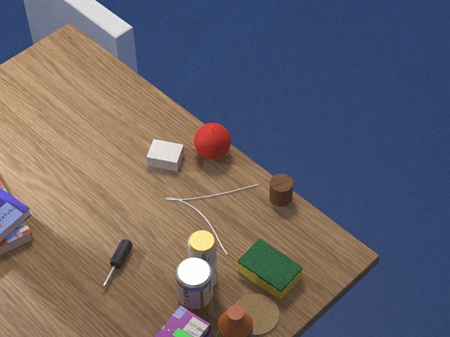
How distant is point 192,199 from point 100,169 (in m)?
0.216

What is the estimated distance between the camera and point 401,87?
3.456m

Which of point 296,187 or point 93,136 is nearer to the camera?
point 93,136

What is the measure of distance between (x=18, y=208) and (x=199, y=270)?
1.387ft

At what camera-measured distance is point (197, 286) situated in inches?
65.48

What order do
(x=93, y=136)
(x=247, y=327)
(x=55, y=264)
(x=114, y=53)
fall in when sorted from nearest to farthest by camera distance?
(x=247, y=327)
(x=55, y=264)
(x=93, y=136)
(x=114, y=53)

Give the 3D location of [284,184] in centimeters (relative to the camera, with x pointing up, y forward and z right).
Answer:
(-3.2, 189.8, 12.2)

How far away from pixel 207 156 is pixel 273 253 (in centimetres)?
28.5

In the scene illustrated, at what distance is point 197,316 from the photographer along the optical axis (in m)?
1.647

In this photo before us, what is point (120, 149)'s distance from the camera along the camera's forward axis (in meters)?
2.024

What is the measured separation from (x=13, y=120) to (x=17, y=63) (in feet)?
0.598

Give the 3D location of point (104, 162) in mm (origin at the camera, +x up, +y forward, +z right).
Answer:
(13, 2002, -260)

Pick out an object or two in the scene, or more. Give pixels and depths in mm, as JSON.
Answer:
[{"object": "can", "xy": [195, 286], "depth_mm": 1663}, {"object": "bottle", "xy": [235, 323], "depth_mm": 1612}]

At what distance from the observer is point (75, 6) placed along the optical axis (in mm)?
2987

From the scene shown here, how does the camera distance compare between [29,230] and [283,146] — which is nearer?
[29,230]

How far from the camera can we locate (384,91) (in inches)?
135.54

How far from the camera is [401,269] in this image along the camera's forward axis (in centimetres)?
294.8

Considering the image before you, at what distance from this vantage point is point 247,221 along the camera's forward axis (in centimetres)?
190.1
